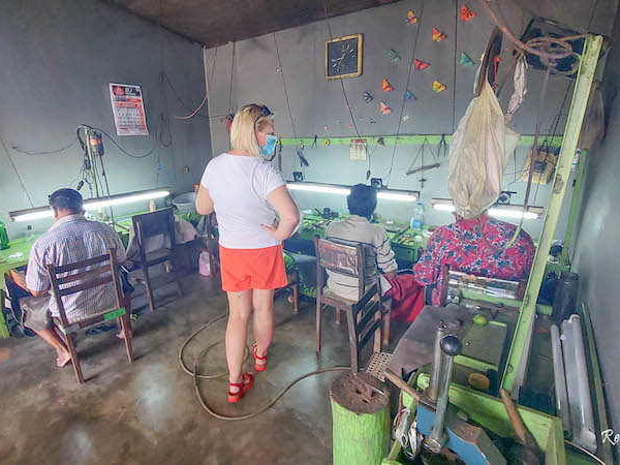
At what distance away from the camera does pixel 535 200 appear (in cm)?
359

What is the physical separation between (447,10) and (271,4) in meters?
1.90

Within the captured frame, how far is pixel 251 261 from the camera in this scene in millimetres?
2089

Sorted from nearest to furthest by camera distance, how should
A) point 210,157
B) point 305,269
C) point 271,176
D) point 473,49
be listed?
point 271,176, point 473,49, point 305,269, point 210,157

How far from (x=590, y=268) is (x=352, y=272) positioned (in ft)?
5.06

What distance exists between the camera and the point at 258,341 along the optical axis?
2524mm

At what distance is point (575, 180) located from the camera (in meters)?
3.03

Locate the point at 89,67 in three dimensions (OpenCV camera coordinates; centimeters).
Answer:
(-259, -193, 380)

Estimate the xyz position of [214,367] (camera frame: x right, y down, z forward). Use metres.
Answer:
(-0.81, 1.14, 2.79)

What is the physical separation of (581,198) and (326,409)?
2886mm

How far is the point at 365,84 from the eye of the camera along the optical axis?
4.07 metres

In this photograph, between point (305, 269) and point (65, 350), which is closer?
point (65, 350)

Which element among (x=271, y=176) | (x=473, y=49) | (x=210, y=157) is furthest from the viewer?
(x=210, y=157)

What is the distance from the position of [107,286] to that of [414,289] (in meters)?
2.74

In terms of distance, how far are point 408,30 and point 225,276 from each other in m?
3.29

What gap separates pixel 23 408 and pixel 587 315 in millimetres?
3881

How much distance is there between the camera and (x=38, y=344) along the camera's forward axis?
10.2 ft

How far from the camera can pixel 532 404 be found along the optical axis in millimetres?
1669

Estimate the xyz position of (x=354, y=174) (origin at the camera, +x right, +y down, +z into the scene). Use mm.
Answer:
(578, -769, 4471)

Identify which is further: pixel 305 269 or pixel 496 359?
pixel 305 269

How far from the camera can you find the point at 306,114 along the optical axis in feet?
15.1

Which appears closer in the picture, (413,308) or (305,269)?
(413,308)

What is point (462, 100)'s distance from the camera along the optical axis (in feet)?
11.8
